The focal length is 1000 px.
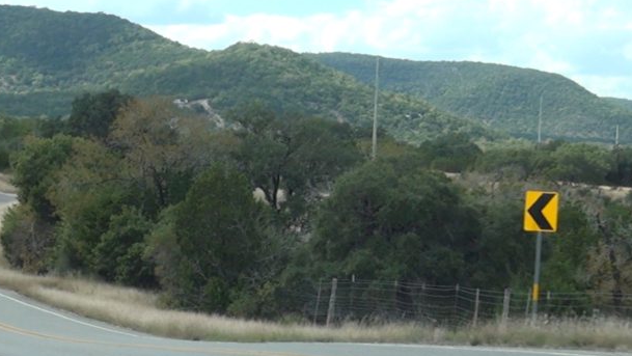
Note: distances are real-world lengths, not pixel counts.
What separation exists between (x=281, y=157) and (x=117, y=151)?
11780 millimetres

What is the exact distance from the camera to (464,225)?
42.5 m

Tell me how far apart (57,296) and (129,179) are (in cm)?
1779

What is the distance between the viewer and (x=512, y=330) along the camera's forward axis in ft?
59.9

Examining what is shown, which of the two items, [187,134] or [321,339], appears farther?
[187,134]

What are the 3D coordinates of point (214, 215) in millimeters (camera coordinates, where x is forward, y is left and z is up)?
(45636, 4644, -1705)

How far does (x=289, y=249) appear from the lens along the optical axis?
153 feet

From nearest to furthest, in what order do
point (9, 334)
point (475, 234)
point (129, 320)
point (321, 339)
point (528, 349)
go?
point (528, 349) < point (321, 339) < point (9, 334) < point (129, 320) < point (475, 234)

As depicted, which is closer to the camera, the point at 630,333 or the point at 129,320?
the point at 630,333

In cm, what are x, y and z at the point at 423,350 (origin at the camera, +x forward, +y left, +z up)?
(1674, -180, -288)

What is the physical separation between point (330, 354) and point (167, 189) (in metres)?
44.7

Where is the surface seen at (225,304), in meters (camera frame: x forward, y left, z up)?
(44.71, 4.04, -5.66)

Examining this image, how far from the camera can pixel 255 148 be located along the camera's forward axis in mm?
59460

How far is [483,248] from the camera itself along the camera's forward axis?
1696 inches

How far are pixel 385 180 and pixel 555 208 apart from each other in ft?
72.1

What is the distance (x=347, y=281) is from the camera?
39.3m

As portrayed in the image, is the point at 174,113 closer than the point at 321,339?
No

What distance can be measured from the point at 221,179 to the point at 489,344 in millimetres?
29862

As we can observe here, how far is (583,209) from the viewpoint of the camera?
1939 inches

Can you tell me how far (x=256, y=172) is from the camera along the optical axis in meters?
59.6

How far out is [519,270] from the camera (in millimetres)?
44050

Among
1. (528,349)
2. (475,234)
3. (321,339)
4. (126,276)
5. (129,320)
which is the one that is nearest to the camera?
(528,349)

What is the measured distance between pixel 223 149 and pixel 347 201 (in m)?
18.5
